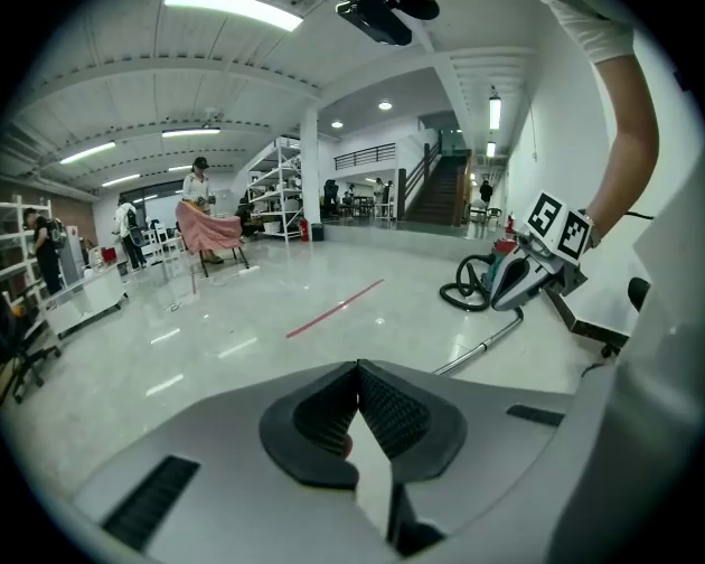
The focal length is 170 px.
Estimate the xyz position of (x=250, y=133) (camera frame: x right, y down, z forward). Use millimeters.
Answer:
(-2740, -3925, 3162)

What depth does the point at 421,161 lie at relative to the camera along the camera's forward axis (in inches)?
175.23

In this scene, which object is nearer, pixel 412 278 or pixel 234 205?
pixel 412 278

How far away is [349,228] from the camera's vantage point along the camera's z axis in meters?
2.837

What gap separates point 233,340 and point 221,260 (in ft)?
6.390

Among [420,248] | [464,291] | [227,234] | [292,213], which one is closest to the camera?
[464,291]

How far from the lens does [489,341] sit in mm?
646

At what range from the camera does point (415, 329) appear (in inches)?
32.20

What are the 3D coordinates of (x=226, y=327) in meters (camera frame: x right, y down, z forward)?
(-0.732, 0.268, 0.836)

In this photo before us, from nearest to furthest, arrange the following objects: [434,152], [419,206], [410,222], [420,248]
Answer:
[420,248] → [410,222] → [419,206] → [434,152]

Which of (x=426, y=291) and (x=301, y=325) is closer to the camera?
(x=301, y=325)

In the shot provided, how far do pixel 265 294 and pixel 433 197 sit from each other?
201.50 inches

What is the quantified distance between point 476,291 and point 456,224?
109.94 inches

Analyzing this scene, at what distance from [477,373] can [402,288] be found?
0.803 m

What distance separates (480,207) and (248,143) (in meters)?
7.258

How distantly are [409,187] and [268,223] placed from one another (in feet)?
12.383

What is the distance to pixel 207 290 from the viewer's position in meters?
1.281

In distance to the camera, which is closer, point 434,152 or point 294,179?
point 294,179

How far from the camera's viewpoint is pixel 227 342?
0.724 metres

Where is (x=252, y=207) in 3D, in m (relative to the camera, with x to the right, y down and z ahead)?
(-2.803, -2.068, 4.075)

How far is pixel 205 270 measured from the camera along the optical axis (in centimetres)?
157.7

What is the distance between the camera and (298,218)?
3.411 m

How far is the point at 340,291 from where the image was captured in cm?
123.3
